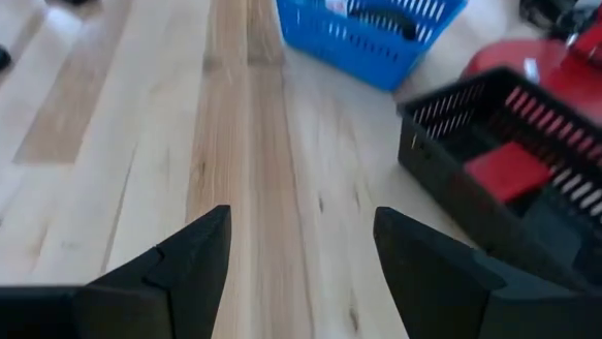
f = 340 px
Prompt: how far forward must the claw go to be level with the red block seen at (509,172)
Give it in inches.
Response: 5 in

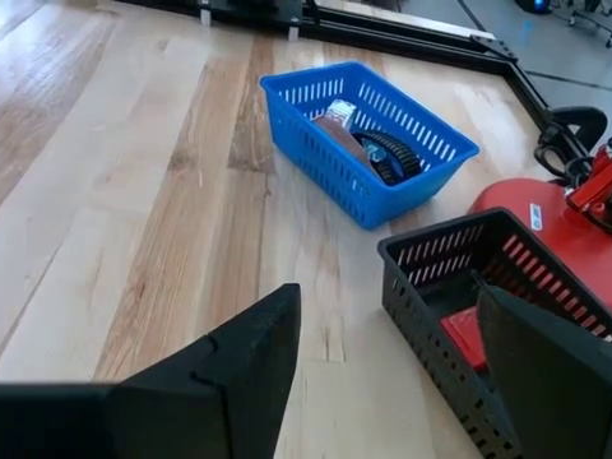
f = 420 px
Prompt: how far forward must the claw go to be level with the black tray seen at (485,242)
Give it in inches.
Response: 7 in

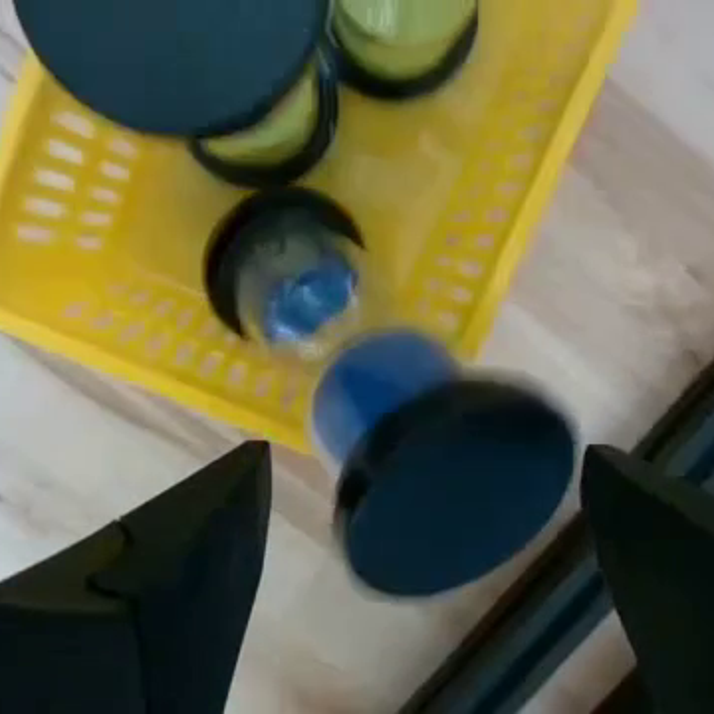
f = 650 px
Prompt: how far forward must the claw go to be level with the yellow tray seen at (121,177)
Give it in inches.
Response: 4 in

